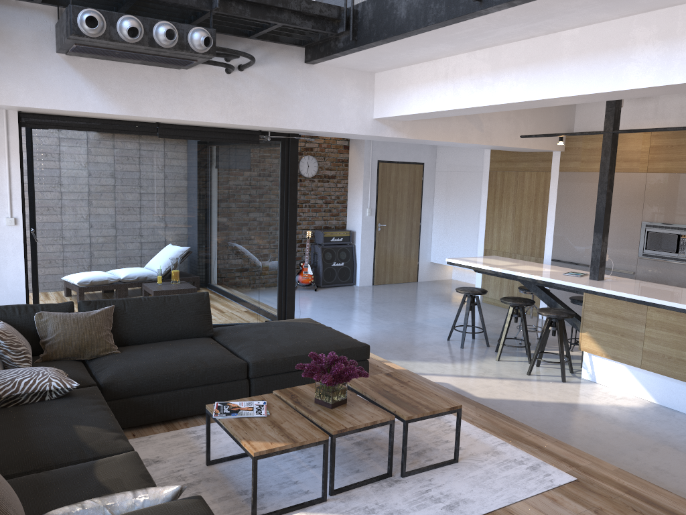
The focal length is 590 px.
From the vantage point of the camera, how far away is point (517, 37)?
4.32 m

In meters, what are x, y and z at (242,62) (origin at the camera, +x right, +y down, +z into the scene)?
(-0.89, -1.80, 5.25)

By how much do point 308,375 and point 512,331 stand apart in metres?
4.75

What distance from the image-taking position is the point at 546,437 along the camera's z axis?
408 cm

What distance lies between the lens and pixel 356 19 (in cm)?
478

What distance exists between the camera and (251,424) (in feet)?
9.90

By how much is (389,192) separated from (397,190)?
0.17 meters

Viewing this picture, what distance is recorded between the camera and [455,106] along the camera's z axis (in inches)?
198

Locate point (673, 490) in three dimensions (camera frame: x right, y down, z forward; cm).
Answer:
(202, 136, 362)

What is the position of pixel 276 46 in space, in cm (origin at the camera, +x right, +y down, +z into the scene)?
(-61, -200, 540)

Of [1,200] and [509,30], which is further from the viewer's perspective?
[1,200]

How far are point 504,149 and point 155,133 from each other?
4547 millimetres

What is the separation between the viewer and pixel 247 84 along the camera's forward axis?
17.4ft

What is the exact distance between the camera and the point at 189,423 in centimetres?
386

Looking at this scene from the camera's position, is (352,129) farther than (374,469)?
Yes

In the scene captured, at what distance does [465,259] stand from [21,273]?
4627 mm

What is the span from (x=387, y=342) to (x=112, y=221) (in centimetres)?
317

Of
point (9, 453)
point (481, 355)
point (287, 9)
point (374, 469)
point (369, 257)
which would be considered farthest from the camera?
point (369, 257)

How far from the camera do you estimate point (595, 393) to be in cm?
526

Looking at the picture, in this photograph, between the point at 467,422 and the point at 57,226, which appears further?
the point at 57,226

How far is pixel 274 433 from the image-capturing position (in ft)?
9.60

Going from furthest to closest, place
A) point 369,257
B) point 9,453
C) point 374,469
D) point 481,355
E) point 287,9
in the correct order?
1. point 369,257
2. point 481,355
3. point 287,9
4. point 374,469
5. point 9,453

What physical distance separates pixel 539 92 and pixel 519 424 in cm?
240
